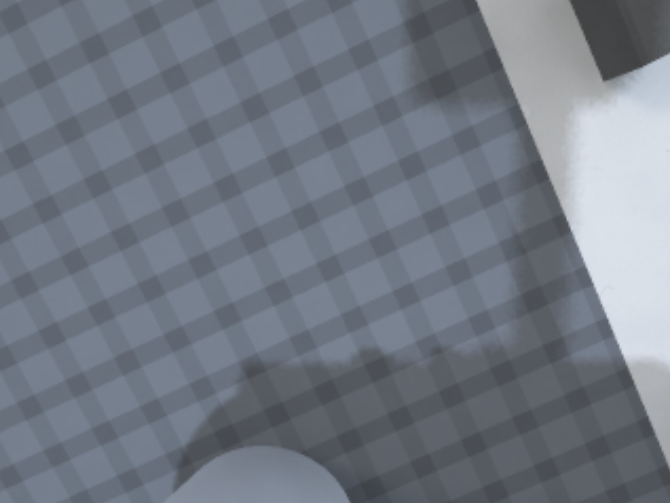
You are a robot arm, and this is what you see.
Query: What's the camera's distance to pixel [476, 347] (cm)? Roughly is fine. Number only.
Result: 22
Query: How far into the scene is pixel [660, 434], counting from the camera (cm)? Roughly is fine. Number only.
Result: 22
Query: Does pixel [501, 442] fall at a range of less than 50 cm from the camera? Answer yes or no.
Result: Yes
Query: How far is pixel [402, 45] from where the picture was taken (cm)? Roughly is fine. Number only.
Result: 21
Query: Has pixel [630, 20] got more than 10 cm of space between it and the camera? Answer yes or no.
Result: Yes
